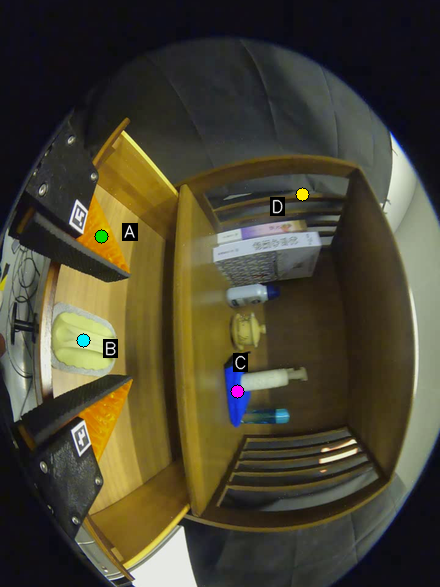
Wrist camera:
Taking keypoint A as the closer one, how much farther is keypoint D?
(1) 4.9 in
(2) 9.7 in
(2) 9.7 in
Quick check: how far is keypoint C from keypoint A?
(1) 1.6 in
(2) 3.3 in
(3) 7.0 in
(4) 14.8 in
(4) 14.8 in
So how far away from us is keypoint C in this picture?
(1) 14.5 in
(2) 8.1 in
(1) 14.5 in
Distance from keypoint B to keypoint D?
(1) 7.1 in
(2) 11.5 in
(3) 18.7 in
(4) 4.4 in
(3) 18.7 in
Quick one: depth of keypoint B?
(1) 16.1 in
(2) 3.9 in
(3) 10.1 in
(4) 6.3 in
(4) 6.3 in
